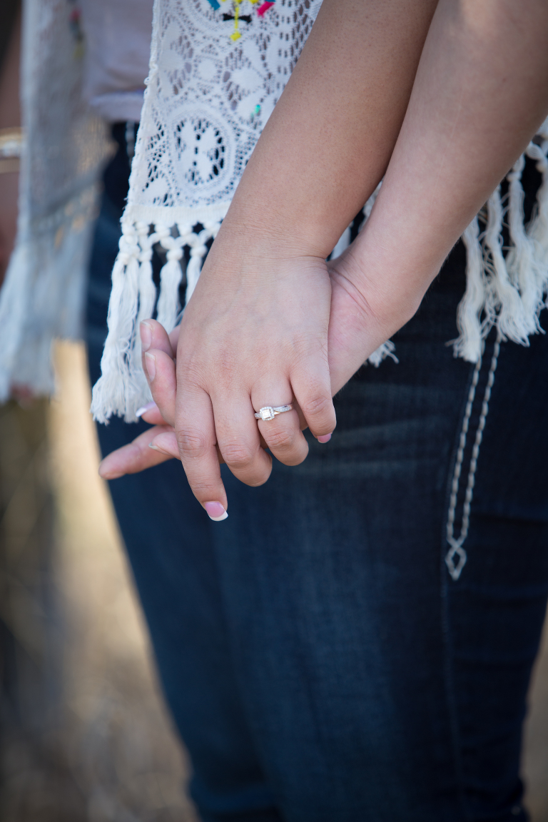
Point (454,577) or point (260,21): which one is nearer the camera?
Point (260,21).
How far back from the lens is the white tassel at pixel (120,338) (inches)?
Approximately 14.9 inches.
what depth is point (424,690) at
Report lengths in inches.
Approximately 17.0 inches.
